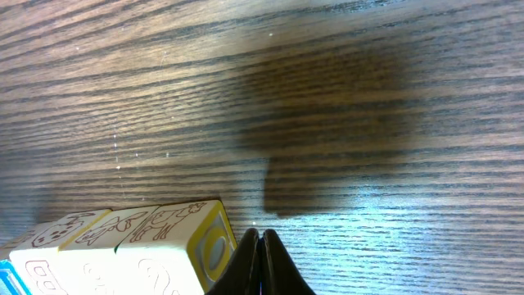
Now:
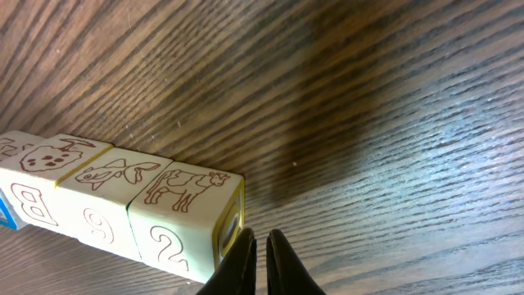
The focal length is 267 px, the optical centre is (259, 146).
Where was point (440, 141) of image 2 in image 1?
[366, 246]
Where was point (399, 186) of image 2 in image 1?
[327, 267]
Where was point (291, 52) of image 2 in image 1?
[286, 144]
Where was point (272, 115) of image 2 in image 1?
[251, 180]
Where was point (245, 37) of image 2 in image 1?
[255, 118]
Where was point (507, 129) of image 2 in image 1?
[409, 253]
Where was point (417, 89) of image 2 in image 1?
[363, 206]
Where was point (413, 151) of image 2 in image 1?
[346, 246]
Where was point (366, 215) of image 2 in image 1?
hidden
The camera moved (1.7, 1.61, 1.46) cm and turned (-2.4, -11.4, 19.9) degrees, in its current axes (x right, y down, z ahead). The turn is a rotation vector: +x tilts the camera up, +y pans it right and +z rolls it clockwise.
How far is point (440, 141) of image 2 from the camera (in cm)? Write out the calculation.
Match in image 1: (366, 246)
Lens distortion: small
Without the rotation = (366, 246) rotated by (2.4, 11.4, -19.9) degrees = (461, 188)
Parallax in y = 188 - 141 = 47 px
Pixels from centre = 188 - 146 = 42 px
Depth = (focal length * move down - pixels from centre * move ahead) / parallax = (267 * 1.61 - 42 * 1.46) / 47 = (429.87 - 61.32) / 47 = 368.55 / 47 = 7.8 cm
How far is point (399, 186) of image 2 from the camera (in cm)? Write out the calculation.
Match in image 1: (327, 267)
Lens distortion: small
Without the rotation = (327, 267) rotated by (2.4, 11.4, -19.9) degrees = (424, 222)
Parallax in y = 222 - 186 = 36 px
Pixels from centre = 222 - 146 = 76 px
Depth = (focal length * move down - pixels from centre * move ahead) / parallax = (267 * 1.61 - 76 * 1.46) / 36 = (429.87 - 110.96) / 36 = 318.91 / 36 = 8.9 cm
